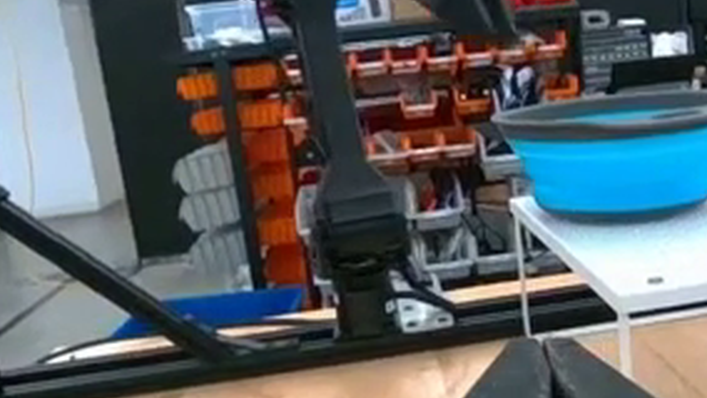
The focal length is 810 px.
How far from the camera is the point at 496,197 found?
7.684ft

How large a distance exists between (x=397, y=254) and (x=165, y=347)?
24.8 centimetres

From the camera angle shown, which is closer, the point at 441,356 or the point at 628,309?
the point at 628,309

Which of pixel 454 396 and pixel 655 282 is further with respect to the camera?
pixel 454 396

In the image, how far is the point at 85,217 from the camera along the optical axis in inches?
208.26

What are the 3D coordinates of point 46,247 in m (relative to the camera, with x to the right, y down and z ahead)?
(-0.266, 0.044, 0.747)

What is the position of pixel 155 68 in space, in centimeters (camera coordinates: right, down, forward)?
(-97.5, -65.3, 425.1)

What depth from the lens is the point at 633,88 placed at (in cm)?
228.2

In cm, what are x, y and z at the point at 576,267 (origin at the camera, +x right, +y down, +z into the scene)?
(14.4, 4.4, 50.5)

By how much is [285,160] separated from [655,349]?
2097mm

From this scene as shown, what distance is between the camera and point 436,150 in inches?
90.72

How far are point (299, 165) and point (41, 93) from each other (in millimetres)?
3112

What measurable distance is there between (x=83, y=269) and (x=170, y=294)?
268.8 centimetres

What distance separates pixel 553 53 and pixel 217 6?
1.144 metres

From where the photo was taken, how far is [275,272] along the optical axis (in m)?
2.793

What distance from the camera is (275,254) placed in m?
2.781

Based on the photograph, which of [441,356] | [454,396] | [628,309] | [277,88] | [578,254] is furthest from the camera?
[277,88]

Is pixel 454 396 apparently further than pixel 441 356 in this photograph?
No

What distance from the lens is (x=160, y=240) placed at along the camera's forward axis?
14.438 feet

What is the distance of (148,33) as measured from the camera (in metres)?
4.233

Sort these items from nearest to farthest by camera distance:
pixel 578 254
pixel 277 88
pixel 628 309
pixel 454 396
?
pixel 628 309 → pixel 578 254 → pixel 454 396 → pixel 277 88

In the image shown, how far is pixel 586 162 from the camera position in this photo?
55.0 cm

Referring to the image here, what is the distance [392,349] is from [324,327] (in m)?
0.084
